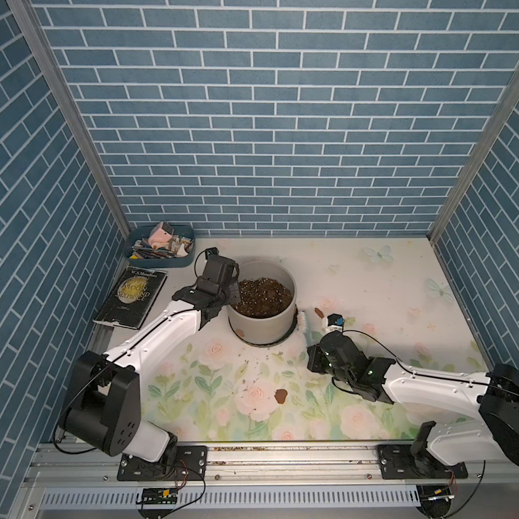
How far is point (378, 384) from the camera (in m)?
0.602
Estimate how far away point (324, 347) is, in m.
0.680
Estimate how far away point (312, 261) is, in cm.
116.5
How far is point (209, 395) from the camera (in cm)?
85.7
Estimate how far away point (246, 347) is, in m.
0.936
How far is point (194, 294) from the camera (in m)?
0.633
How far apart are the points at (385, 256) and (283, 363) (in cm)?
57.2
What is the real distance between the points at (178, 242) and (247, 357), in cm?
50.5
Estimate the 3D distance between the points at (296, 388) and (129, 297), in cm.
60.0
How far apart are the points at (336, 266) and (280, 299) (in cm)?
31.2
